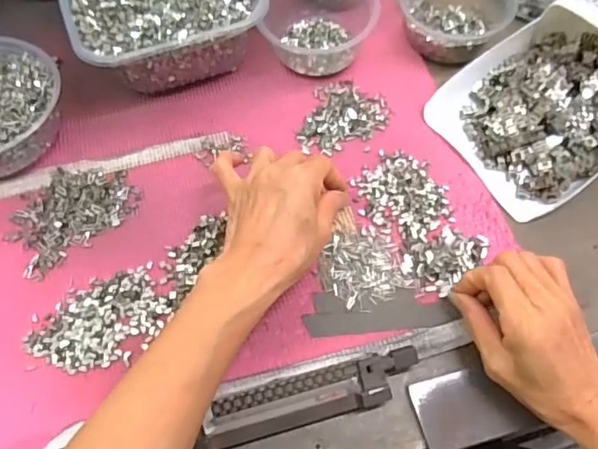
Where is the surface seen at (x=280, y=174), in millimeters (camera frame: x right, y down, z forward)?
(-13, -35, 365)

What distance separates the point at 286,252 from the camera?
0.347 metres

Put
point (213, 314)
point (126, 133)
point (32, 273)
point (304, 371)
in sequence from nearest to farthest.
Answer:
point (213, 314), point (304, 371), point (32, 273), point (126, 133)

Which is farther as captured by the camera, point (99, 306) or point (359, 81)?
point (359, 81)

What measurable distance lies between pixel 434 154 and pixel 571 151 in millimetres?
116

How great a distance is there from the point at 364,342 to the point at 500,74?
0.289 m

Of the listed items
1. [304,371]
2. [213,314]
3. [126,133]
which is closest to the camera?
[213,314]

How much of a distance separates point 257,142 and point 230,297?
0.646 ft

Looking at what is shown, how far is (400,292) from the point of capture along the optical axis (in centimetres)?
40.9

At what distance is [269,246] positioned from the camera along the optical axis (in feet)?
1.128

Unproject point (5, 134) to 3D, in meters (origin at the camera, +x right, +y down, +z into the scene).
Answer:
(-0.235, -0.073, 0.426)

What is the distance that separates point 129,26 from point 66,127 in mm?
109

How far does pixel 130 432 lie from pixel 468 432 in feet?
0.743

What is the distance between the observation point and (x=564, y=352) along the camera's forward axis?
326 millimetres

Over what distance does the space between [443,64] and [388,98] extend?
0.079 meters

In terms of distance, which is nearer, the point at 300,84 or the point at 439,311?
the point at 439,311

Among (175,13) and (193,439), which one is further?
(175,13)

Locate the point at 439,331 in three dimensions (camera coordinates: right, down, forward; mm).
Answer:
(107, 81, 397)

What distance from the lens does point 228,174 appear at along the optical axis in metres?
0.394

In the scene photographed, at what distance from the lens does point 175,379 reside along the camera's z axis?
0.989 feet

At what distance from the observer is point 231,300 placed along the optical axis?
324mm

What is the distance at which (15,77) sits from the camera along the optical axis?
0.447 metres

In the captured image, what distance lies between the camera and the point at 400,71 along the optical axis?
515 mm
